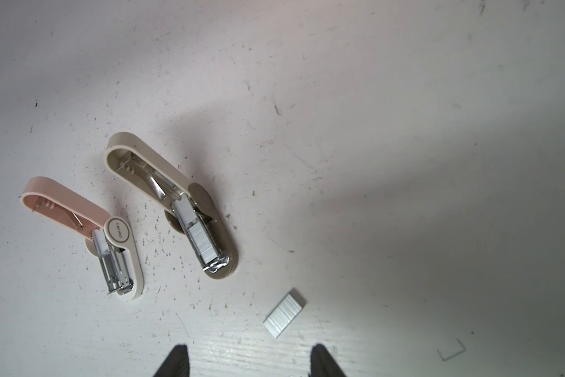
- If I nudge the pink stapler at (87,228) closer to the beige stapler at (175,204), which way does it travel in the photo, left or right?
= right
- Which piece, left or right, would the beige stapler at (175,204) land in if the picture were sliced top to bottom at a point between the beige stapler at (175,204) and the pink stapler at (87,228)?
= right
